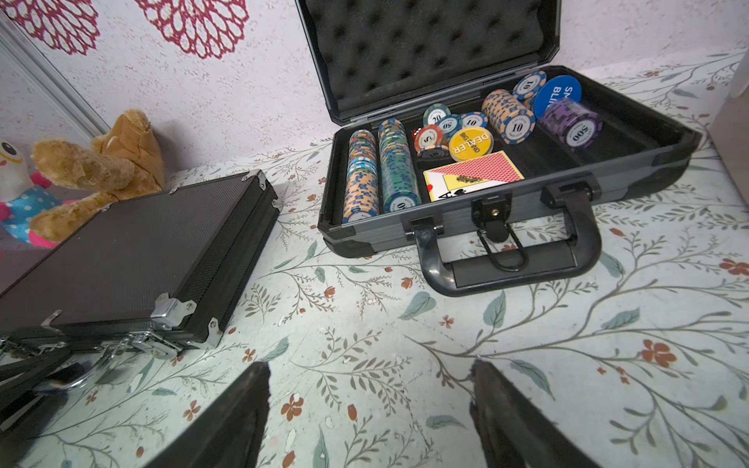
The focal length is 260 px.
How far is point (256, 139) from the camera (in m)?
0.584
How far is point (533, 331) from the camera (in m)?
0.188
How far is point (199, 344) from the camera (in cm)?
24.8
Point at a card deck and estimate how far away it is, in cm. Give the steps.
Pixel: (472, 174)
Endpoints: (427, 187), (514, 165)
Size in the image = √((514 − 427)² + (187 − 165)²) = 90 px
Physical size ≈ 9.1 cm
Distance from the camera = focal length × physical size / size in the image = 260 × 9.1 / 90 = 26.3 cm
